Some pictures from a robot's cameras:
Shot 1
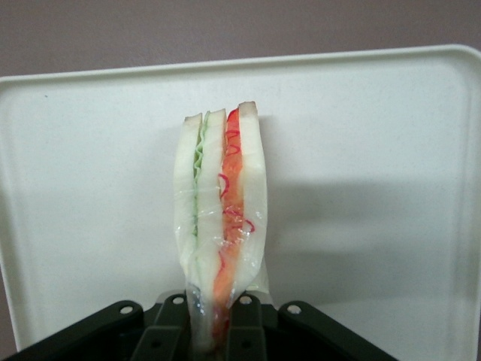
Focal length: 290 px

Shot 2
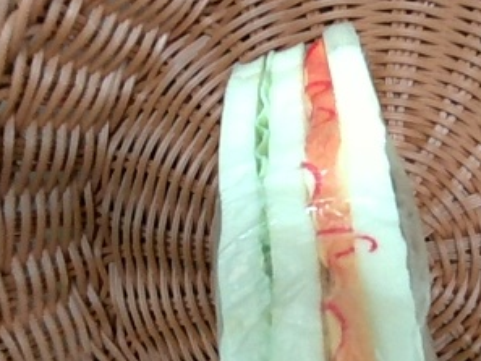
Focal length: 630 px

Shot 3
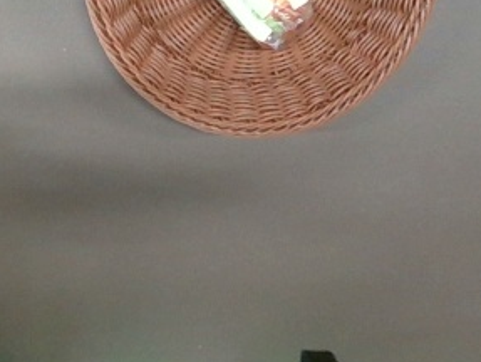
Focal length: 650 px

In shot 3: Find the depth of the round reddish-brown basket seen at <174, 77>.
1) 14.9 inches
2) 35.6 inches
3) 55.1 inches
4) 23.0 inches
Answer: 4) 23.0 inches
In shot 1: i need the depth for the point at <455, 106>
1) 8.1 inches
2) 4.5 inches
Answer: 1) 8.1 inches
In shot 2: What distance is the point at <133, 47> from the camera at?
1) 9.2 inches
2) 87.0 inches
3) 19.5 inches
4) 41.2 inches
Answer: 1) 9.2 inches
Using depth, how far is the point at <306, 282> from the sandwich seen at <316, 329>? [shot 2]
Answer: 0.5 inches
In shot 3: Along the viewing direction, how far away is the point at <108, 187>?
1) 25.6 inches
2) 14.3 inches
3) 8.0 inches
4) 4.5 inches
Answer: 1) 25.6 inches
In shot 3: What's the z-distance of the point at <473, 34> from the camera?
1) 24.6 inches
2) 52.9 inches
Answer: 1) 24.6 inches
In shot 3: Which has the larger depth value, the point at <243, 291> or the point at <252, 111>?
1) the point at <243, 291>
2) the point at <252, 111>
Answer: 1) the point at <243, 291>
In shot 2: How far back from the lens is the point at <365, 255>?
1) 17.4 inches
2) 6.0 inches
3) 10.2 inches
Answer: 2) 6.0 inches
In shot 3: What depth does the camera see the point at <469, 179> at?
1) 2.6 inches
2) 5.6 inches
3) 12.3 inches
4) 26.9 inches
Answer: 4) 26.9 inches
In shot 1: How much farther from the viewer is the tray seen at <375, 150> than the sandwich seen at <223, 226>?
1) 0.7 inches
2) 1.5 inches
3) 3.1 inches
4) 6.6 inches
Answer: 3) 3.1 inches
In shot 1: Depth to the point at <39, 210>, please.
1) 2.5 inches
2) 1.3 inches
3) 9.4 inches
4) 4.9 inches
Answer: 3) 9.4 inches
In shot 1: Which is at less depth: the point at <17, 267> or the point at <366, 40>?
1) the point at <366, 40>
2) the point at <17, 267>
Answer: 1) the point at <366, 40>
